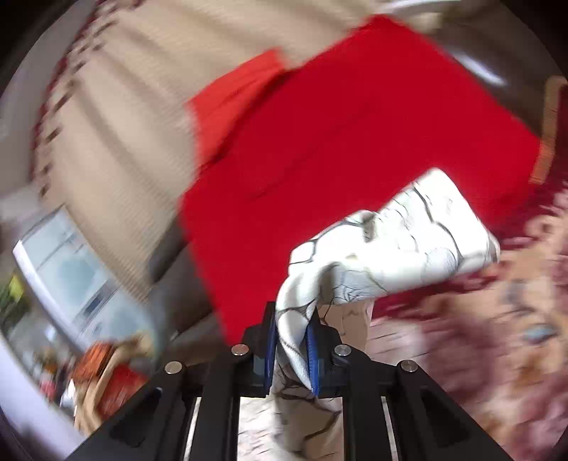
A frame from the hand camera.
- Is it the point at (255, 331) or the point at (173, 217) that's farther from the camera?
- The point at (173, 217)
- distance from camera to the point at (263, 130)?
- 0.432 m
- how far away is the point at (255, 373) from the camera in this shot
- 0.069 m
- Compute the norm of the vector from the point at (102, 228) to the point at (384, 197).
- 1.296 m
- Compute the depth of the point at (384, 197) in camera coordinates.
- 0.321 m
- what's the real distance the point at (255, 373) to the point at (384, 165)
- 0.350 m
